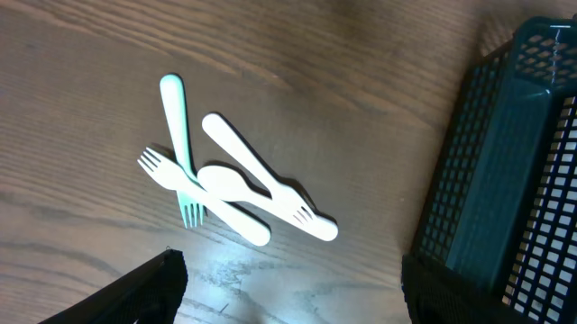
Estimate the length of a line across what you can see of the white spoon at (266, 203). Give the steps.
Physical size ~ 16.1 cm
Opposite edges: (199, 170), (335, 238)
Size in the image = sqrt((335 - 199)**2 + (238 - 170)**2) = 152 px
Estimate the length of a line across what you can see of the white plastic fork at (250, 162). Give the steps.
Physical size ~ 15.6 cm
Opposite edges: (204, 116), (310, 221)
Size in the image = sqrt((310 - 204)**2 + (221 - 116)**2) = 149 px
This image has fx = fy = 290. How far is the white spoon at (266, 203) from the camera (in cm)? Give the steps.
Depth = focal length * physical size / size in the image = 290 * 16.1 / 152 = 30.7 cm
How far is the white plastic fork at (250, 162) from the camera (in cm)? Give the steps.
Depth = focal length * physical size / size in the image = 290 * 15.6 / 149 = 30.4 cm
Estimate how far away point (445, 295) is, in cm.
7.1
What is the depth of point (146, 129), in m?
0.311
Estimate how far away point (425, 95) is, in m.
0.321
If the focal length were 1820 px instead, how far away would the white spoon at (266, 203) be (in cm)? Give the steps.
Depth = focal length * physical size / size in the image = 1820 * 16.1 / 152 = 192.8 cm
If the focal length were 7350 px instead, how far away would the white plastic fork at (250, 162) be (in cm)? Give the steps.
Depth = focal length * physical size / size in the image = 7350 * 15.6 / 149 = 769.5 cm
